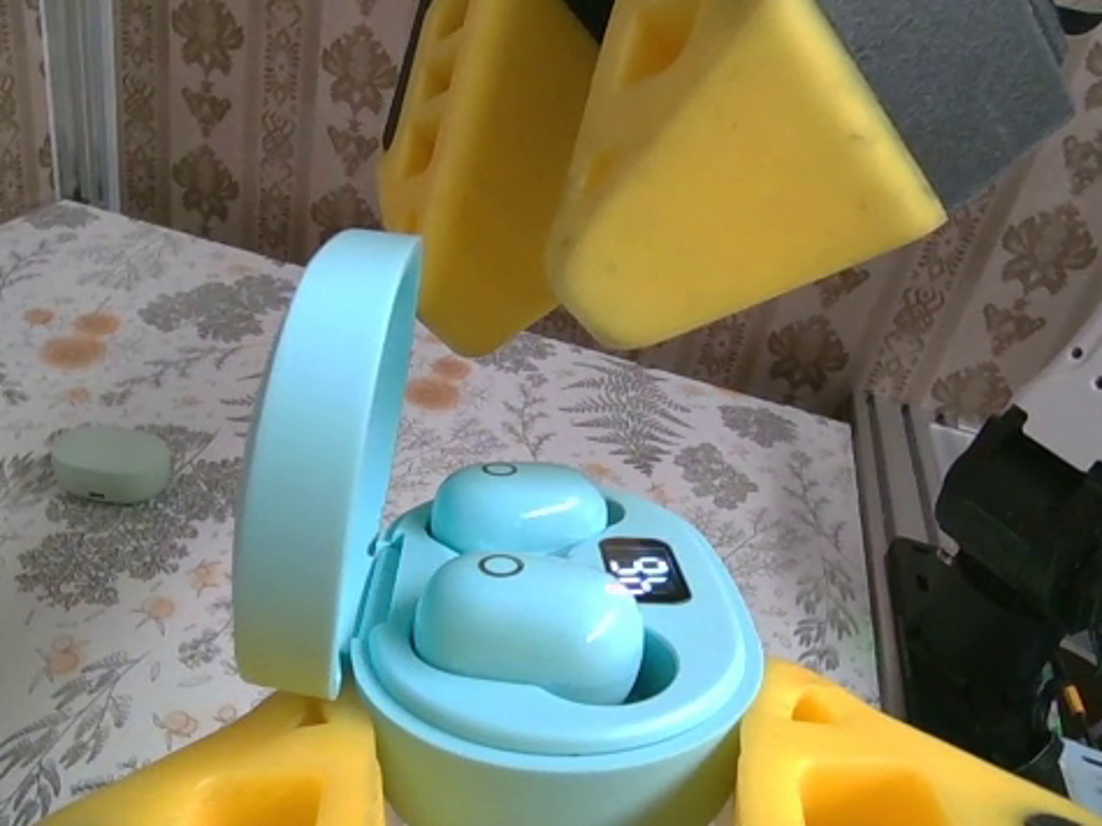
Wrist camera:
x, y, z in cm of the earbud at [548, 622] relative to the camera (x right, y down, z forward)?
[0.1, 2.0, 7.7]
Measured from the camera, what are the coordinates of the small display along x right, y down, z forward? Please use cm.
[1.1, 1.9, 9.8]
